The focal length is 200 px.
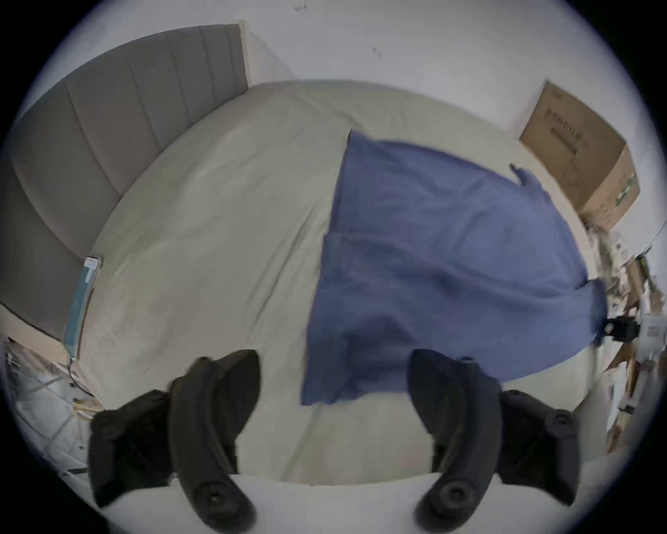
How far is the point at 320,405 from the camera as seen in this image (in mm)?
124

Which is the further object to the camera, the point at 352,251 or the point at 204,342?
the point at 352,251

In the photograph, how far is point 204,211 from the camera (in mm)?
204

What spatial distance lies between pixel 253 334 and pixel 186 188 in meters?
0.252

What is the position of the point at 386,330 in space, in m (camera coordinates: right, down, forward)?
(0.043, 0.051, 0.153)

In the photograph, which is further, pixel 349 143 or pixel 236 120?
pixel 236 120

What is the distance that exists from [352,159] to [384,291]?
0.660 feet

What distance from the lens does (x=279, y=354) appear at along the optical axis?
139 millimetres

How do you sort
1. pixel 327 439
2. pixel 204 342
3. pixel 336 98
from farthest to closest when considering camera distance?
pixel 336 98 > pixel 204 342 > pixel 327 439

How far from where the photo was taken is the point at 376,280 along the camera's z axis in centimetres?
17.7

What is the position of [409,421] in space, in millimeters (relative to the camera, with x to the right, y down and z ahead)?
(61, 123, 119)

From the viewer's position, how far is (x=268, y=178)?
0.771 feet

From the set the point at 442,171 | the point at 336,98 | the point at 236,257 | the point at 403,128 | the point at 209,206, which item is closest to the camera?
the point at 236,257

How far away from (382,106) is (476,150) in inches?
11.17

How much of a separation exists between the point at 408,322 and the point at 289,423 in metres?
0.127

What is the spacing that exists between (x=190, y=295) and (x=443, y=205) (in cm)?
31.3

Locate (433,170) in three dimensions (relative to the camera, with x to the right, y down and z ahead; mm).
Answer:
(160, -157, 267)

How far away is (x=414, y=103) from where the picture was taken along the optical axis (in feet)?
1.634

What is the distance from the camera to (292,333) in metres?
0.147

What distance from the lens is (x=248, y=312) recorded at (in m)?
0.153

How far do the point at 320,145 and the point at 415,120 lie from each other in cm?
31.8

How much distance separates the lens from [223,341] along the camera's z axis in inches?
5.49

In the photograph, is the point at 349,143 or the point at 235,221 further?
the point at 349,143
